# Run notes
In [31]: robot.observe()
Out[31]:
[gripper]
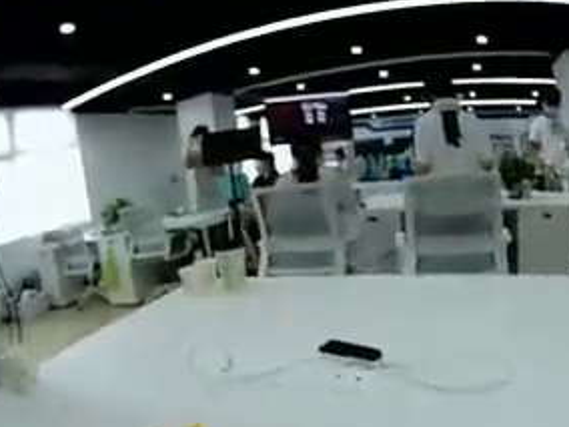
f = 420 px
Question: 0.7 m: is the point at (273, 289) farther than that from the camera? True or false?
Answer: true

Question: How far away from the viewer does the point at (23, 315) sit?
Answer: about 4.01 m

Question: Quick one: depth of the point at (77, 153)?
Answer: about 5.32 m

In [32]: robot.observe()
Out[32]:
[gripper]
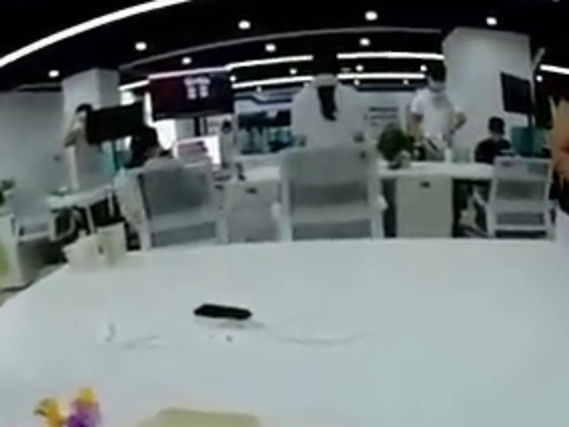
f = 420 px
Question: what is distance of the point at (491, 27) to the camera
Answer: about 5.00 m

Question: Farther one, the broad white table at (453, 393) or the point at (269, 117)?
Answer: the point at (269, 117)

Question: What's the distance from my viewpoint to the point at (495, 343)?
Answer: about 0.57 m

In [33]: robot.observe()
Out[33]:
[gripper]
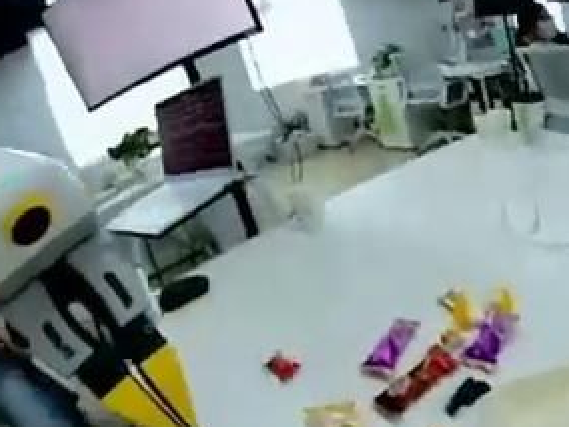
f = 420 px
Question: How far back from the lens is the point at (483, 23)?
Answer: about 3.67 m

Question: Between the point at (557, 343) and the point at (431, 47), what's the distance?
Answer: about 6.19 m

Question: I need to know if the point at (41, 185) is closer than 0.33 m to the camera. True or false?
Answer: true

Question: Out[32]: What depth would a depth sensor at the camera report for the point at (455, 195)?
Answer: about 2.92 m

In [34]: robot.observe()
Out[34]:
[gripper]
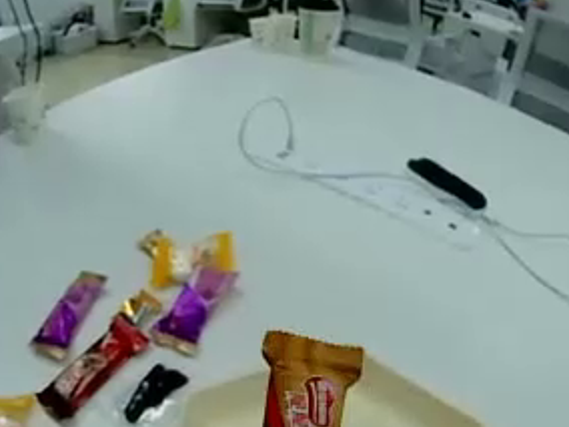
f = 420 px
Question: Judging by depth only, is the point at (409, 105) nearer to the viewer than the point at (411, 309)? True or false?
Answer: false

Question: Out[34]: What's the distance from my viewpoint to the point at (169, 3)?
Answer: about 3.58 m

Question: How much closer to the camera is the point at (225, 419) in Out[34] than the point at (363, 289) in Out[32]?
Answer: 0.57 m

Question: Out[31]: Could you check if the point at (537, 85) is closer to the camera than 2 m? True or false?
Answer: false

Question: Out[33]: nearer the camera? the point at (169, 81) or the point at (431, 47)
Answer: the point at (169, 81)

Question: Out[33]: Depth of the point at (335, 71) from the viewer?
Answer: about 5.13 m

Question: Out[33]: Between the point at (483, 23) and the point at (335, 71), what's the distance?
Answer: about 1.98 m

